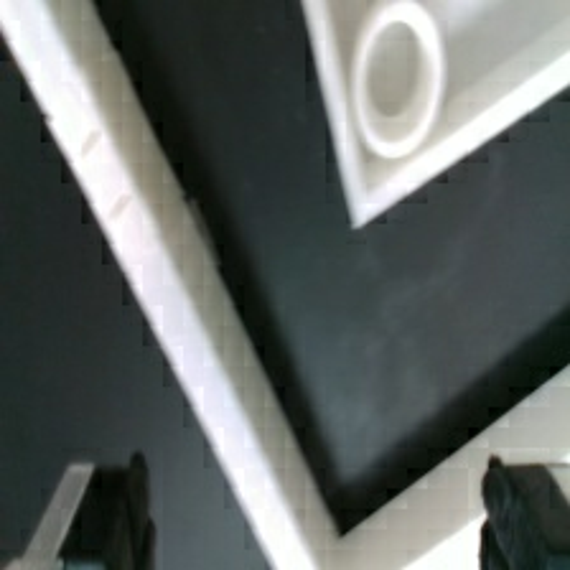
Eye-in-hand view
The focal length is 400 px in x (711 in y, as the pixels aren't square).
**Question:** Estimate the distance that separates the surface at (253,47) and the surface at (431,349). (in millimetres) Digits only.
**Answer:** 121

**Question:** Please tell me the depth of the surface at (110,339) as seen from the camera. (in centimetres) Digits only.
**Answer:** 23

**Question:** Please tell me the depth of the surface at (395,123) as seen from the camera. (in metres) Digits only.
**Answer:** 0.16

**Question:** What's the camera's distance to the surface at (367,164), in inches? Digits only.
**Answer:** 6

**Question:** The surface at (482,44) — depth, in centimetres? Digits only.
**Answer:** 17

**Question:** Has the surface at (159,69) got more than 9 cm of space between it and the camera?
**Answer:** Yes

